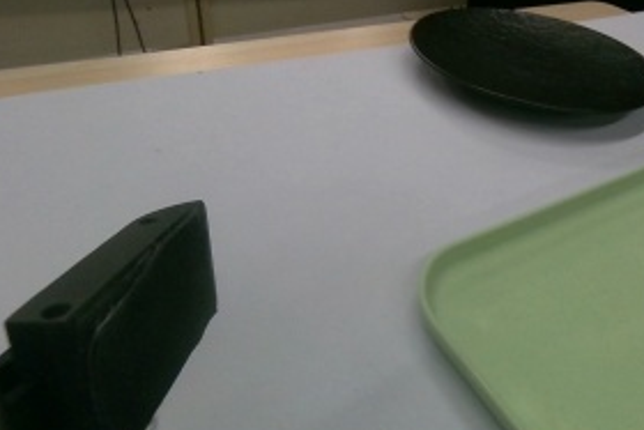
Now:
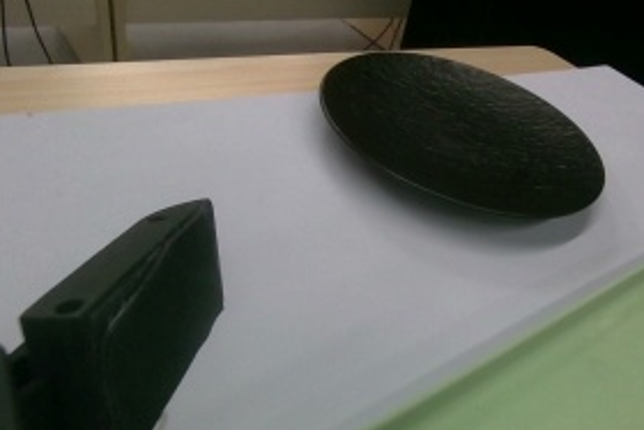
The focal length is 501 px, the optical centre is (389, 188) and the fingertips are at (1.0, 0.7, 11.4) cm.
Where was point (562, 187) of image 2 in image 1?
[622, 95]
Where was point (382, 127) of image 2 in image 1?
[463, 63]
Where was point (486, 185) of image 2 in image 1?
[556, 98]
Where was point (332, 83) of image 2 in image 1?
[418, 33]
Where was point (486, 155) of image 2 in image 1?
[554, 79]
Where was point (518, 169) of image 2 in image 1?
[583, 86]
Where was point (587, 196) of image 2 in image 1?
out of view
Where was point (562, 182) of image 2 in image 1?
[622, 92]
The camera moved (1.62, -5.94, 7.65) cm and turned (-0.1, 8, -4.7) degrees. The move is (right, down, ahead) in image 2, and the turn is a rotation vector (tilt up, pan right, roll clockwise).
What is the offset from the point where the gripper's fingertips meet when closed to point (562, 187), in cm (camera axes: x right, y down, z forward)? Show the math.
Match in image 1: (622, 95)
Lens distortion: small
Without the rotation = (622, 95) rotated by (0.1, -8, 4.7) degrees = (548, 115)
Shift in y = 115 - 187 = -72 px
Pixels from centre = 115 - 188 = -73 px
Depth = (focal length · move down - pixels from centre · move ahead) / shift = (501 · (-5.94) - (-73) · 7.65) / (-72) = (-2975.94 - (-558.45)) / (-72) = -2417.49 / (-72) = 33.6 cm
Right of the camera = (x - centre x) · depth / focal length = (562 - 389) · 33.6 / 501 = 11.6 cm
Down from the camera = (y - centre y) · depth / focal length = (187 - 188) · 33.6 / 501 = -0.1 cm
Offset = (right, down, depth) - fingertips = (11.6, -0.1, 33.6) - (1.0, 0.7, 11.4) = (10.6, -0.8, 22.2) cm
Between the fingers? no
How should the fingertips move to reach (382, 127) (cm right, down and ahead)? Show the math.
Match in image 1: (463, 63)
Lens distortion: small
Without the rotation = (463, 63) rotated by (0.1, -8, 4.7) degrees = (402, 67)
Shift in y = 67 - 127 = -60 px
Pixels from centre = 67 - 188 = -121 px
Depth = (focal length · move down - pixels from centre · move ahead) / shift = (501 · (-5.94) - (-121) · 7.65) / (-60) = (-2975.94 - (-925.65)) / (-60) = -2050.29 / (-60) = 34.2 cm
Right of the camera = (x - centre x) · depth / focal length = (382 - 389) · 34.2 / 501 = -0.5 cm
Down from the camera = (y - centre y) · depth / focal length = (127 - 188) · 34.2 / 501 = -4.2 cm
Offset = (right, down, depth) - fingertips = (-0.5, -4.2, 34.2) - (1.0, 0.7, 11.4) = (-1.5, -4.9, 22.8) cm
Between the fingers? no
